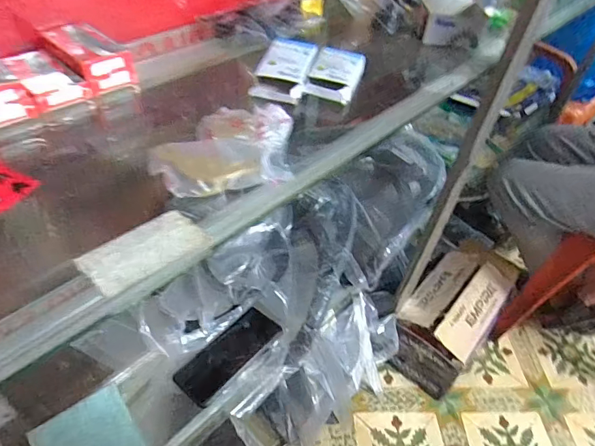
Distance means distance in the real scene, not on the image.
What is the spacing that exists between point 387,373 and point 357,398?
112 millimetres

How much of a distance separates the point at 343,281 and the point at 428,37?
42.5cm

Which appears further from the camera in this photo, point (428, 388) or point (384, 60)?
point (428, 388)

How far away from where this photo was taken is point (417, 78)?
0.675 m

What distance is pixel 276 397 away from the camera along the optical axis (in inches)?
37.01

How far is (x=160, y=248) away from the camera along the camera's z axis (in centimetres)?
33.6

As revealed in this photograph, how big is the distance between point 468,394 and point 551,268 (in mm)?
387

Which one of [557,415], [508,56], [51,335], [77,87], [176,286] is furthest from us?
[557,415]

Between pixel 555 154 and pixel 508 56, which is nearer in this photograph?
pixel 508 56

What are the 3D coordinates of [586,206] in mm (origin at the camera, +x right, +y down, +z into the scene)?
(626, -35, 896)

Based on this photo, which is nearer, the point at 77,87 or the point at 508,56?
the point at 77,87

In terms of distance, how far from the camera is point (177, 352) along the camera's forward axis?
656mm

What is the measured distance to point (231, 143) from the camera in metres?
0.403

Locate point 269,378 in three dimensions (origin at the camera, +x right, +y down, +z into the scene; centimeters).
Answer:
(-4.4, 23.9, 64.5)

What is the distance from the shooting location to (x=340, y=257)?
0.703 metres

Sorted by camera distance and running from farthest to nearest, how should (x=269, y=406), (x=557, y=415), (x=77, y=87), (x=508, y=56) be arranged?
(x=557, y=415), (x=269, y=406), (x=508, y=56), (x=77, y=87)

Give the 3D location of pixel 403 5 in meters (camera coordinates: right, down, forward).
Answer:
(0.190, -0.390, 0.749)

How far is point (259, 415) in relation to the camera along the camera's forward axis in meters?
0.917

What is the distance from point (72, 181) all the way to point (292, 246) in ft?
1.330

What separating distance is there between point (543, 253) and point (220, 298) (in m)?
0.821

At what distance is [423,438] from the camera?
3.341 ft

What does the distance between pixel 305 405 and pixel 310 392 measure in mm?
32

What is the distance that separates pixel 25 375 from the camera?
0.821m
